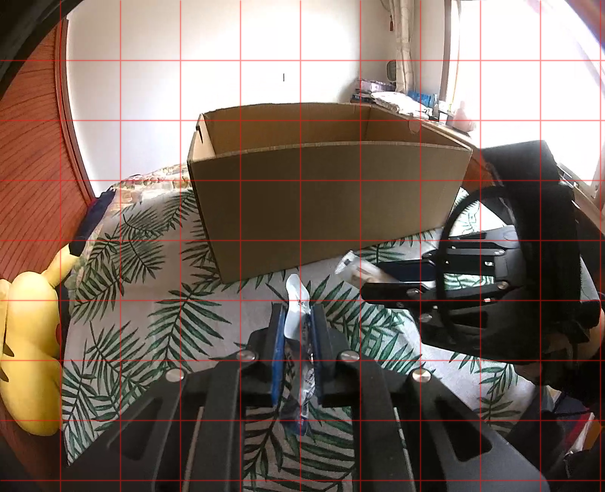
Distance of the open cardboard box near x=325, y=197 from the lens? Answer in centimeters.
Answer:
Roughly 17.9 cm.
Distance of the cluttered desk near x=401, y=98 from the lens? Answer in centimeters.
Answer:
Roughly 141.3 cm.
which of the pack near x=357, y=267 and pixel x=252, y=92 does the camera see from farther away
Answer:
Pixel x=252, y=92.
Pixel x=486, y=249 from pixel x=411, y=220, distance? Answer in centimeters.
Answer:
Roughly 12.1 cm.
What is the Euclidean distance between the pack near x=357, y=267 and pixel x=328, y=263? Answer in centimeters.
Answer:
Roughly 5.0 cm.
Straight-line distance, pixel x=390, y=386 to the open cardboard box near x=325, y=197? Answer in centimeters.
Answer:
Roughly 14.4 cm.
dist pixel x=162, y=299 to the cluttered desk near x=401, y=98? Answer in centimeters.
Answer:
Roughly 197.2 cm.
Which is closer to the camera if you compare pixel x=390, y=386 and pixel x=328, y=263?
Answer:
Pixel x=390, y=386.
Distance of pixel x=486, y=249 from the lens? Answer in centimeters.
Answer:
Roughly 13.2 cm.
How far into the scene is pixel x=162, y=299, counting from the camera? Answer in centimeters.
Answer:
Roughly 19.1 cm.
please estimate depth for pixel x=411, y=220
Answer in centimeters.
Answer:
Roughly 24.9 cm.
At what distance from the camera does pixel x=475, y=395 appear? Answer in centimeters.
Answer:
Roughly 12.3 cm.
